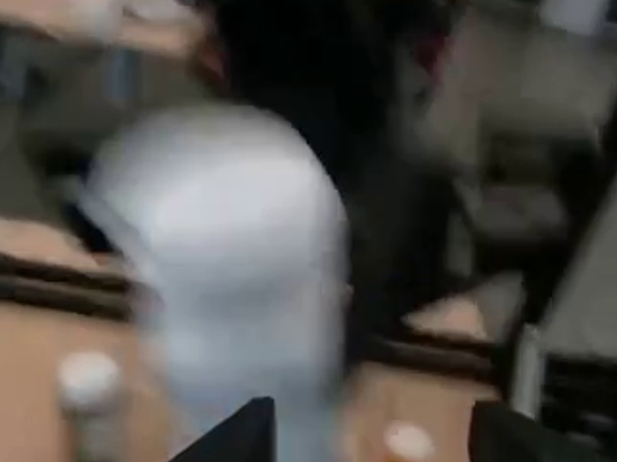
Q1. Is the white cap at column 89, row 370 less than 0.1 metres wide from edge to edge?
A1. yes

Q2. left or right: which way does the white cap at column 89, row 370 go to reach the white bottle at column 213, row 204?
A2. right

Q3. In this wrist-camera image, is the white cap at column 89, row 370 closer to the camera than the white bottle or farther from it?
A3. farther

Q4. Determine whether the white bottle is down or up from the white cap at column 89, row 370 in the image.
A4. up

